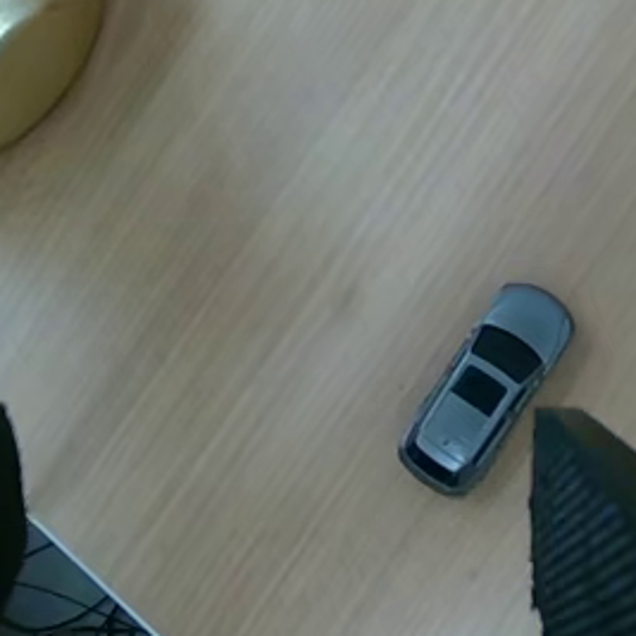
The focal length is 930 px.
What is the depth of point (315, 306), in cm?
31.2
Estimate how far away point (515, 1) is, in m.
0.328
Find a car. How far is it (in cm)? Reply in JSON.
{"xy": [460, 425], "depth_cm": 26.6}
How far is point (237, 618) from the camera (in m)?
0.286
